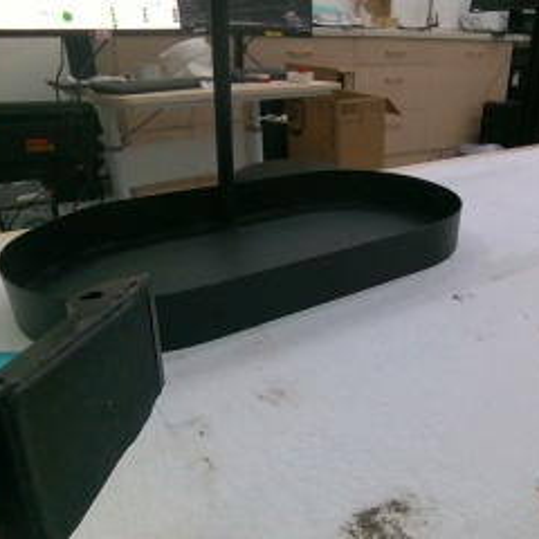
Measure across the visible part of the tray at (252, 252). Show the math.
Real span: about 25.0 cm
Edge pixels: (10, 296), (456, 227)
Span in pixels = sqrt((456 - 10)^2 + (296 - 227)^2) = 451 px
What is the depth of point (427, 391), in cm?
20.4
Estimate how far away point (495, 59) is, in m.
3.502
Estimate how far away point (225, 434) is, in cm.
18.0
